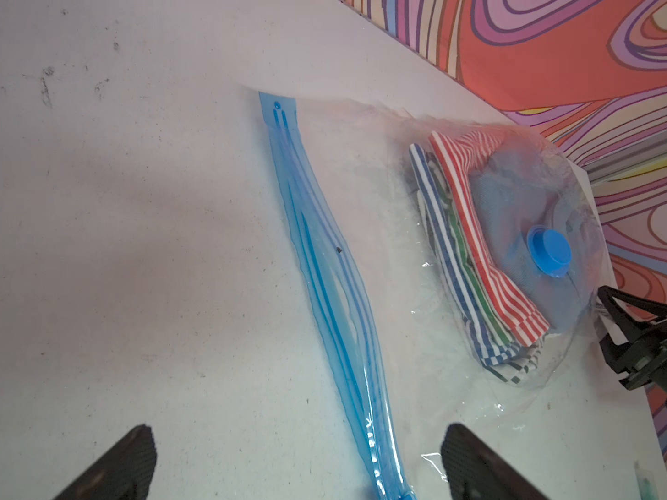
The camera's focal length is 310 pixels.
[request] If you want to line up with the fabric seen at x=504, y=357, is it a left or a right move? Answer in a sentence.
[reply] To reach the fabric seen at x=504, y=357, the hand has to go right.
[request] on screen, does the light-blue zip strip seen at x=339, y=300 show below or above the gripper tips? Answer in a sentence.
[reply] The light-blue zip strip seen at x=339, y=300 appears above the gripper tips in the photo.
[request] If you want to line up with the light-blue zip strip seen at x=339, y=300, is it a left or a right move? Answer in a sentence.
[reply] To reach the light-blue zip strip seen at x=339, y=300, the hand has to go right.
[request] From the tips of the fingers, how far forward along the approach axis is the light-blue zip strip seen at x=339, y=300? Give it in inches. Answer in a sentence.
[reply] The along-axis distance from the fingertips to the light-blue zip strip seen at x=339, y=300 works out to 5.3 in.
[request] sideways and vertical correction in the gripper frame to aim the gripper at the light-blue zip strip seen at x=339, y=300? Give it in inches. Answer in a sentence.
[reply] The alignment correction needed for the light-blue zip strip seen at x=339, y=300 in the gripper's own frame is 1.3 in right and 1.4 in down.
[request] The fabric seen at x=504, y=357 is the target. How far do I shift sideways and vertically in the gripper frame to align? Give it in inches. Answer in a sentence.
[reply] The sideways and vertical offset from the gripper's axis to the fabric seen at x=504, y=357 is 7.7 in right and 4.4 in down.
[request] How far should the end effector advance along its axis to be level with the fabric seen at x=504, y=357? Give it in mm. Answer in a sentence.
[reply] The forward offset of the fabric seen at x=504, y=357 from the gripper's fingertips along the approach axis is 161 mm.
